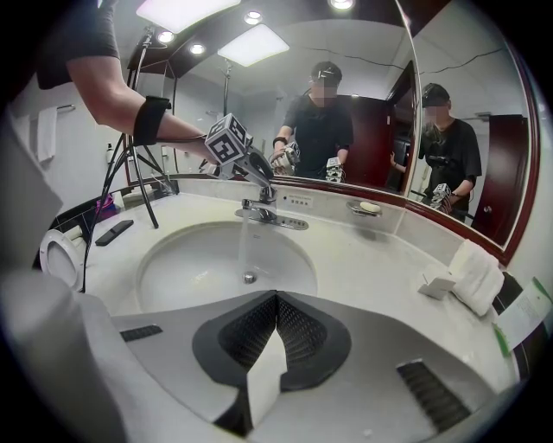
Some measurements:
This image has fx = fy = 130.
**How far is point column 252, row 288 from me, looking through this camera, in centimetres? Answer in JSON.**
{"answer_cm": 38.2}

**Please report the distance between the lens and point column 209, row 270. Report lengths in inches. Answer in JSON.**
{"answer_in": 15.8}

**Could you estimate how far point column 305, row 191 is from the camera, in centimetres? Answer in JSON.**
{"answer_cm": 44.4}

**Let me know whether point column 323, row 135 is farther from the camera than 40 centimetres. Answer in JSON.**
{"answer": true}

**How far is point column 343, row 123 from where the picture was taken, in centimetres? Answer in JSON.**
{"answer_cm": 76.0}

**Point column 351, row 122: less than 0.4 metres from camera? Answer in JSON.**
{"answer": false}

